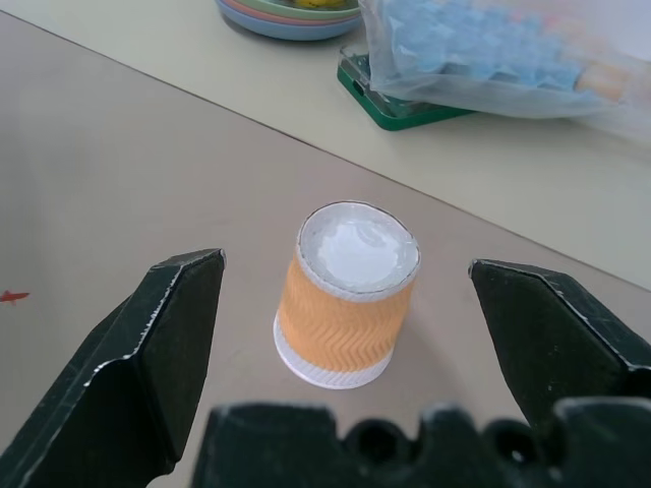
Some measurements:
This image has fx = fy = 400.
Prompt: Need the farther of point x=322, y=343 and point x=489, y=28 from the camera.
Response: point x=489, y=28

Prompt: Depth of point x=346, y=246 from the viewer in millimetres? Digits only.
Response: 179

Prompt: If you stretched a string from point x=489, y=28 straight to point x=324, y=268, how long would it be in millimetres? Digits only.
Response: 361

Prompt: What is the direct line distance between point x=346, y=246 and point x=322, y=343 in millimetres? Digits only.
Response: 48

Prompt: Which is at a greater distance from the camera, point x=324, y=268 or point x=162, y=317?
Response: point x=324, y=268

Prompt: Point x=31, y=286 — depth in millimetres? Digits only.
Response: 236

